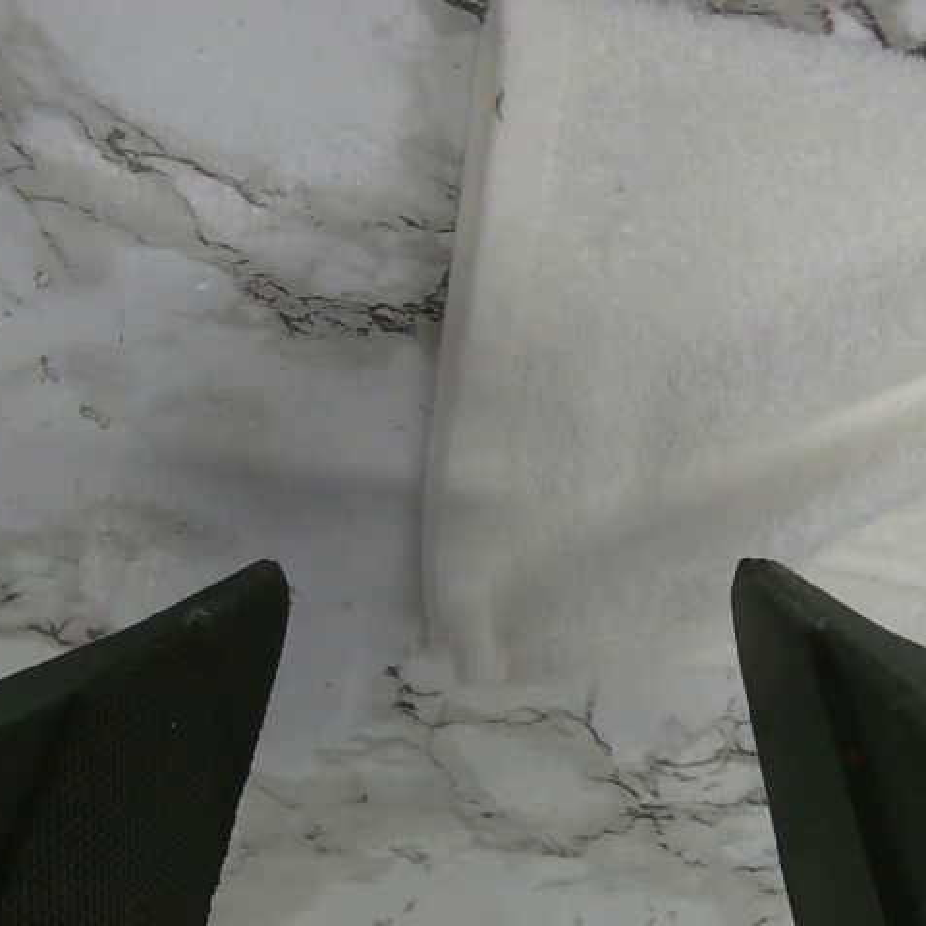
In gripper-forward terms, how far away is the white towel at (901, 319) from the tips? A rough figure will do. About 3in along the axis.
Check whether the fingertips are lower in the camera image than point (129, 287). Yes.
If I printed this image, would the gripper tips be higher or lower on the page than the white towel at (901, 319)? In the image, the gripper tips appear lower than the white towel at (901, 319).
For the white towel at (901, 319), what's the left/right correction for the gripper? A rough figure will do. 4in to the right, approximately.
